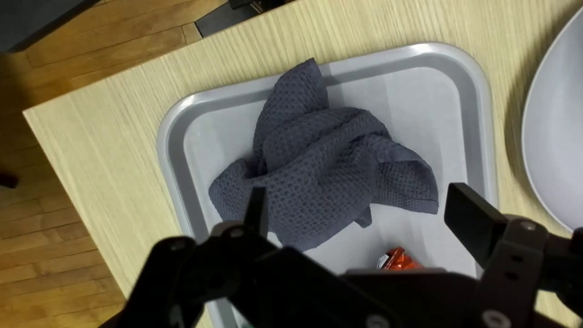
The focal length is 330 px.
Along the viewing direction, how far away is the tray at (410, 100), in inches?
The depth is 12.0 in.
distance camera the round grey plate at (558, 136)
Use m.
The depth is 0.304 m.
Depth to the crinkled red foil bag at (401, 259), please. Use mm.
The camera is 302 mm from the crinkled red foil bag at (401, 259).
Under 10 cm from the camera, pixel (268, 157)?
nope
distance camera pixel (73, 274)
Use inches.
The depth is 49.0 in.
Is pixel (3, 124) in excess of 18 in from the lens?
yep
